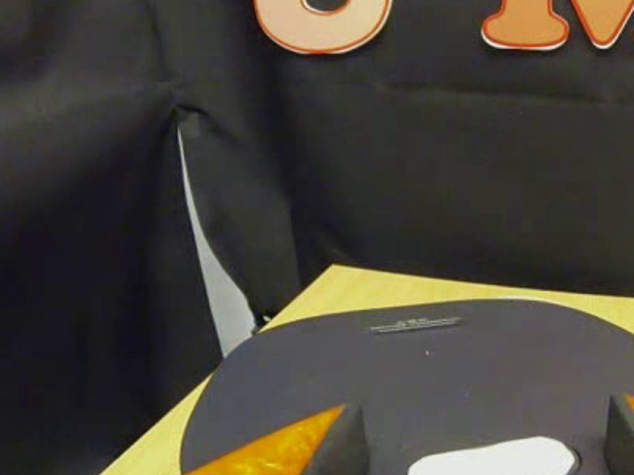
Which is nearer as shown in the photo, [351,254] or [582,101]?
[582,101]

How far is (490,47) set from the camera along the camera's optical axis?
2.043 feet

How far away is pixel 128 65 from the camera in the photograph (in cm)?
88.6

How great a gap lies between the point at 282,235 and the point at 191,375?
0.433 m

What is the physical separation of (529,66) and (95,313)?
884 mm

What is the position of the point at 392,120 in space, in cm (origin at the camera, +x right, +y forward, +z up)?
(11.3, 75.8, 20.7)

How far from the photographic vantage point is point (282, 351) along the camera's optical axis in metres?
0.251

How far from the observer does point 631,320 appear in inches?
22.28

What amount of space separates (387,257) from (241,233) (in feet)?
1.229

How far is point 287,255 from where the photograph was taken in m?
1.138

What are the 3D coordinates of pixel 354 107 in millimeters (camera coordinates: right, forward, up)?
(55, 791, 237)

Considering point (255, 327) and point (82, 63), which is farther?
point (255, 327)

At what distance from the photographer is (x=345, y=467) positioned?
13.1 centimetres

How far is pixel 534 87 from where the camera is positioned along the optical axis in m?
0.615

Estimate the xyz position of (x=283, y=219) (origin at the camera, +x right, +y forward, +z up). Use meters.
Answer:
(-0.074, 1.102, 0.043)

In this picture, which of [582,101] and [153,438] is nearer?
[153,438]

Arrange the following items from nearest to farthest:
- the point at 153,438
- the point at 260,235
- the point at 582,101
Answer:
the point at 153,438 < the point at 582,101 < the point at 260,235

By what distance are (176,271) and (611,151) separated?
2.917 ft

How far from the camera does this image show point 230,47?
3.054 feet

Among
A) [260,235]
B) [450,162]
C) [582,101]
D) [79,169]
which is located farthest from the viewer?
[260,235]

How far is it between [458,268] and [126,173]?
64.3 cm

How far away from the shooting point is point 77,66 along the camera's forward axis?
2.588ft

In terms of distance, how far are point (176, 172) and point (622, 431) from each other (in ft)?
3.353
